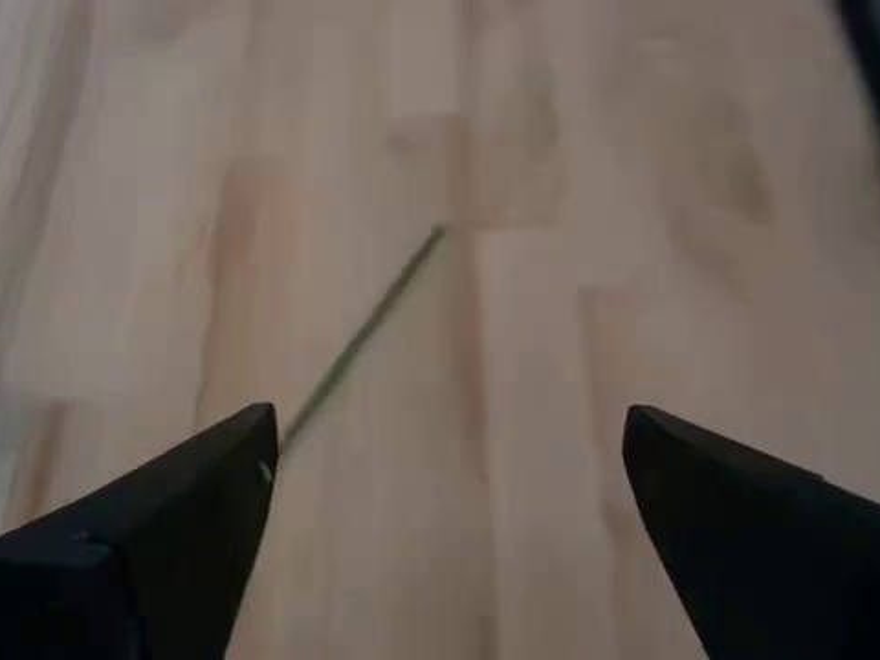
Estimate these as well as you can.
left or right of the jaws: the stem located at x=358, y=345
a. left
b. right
a.
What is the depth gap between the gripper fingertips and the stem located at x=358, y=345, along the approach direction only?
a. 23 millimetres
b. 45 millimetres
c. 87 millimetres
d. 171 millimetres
d.
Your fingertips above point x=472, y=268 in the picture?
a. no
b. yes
a.
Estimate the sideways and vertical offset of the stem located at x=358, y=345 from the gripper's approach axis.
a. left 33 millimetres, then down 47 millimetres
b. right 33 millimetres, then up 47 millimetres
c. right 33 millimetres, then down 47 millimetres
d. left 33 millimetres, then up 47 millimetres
a.
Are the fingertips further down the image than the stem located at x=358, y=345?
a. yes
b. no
a.
